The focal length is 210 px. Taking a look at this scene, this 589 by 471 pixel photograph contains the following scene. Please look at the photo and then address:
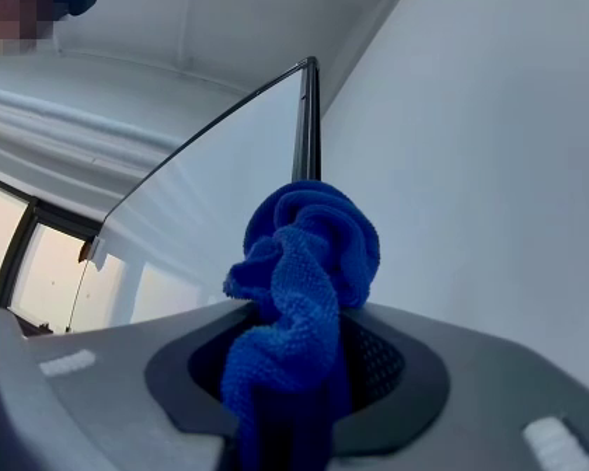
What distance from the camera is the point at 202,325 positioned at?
0.078 metres

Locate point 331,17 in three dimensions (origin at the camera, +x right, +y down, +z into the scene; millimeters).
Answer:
(296, -1700, 1120)

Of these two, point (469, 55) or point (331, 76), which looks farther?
point (331, 76)

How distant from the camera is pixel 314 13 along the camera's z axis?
3.608ft

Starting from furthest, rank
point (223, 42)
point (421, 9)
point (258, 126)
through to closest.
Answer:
1. point (223, 42)
2. point (421, 9)
3. point (258, 126)

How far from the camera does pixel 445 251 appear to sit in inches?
14.73

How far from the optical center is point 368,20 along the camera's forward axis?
3.588 feet

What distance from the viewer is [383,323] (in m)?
0.079

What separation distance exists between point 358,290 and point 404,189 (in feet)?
1.599

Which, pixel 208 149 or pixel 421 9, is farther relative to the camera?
pixel 421 9

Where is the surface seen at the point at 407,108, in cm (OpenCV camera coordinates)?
(33.1, -35.5, 49.5)

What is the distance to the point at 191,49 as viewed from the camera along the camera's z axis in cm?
137.8

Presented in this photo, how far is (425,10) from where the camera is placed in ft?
1.310

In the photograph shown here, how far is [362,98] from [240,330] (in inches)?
35.91

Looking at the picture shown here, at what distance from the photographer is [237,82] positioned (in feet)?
5.546

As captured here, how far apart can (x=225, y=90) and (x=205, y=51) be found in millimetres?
432

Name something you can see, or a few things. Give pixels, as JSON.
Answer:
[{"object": "blue cloth", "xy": [303, 262]}]

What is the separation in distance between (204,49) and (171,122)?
2.580 feet
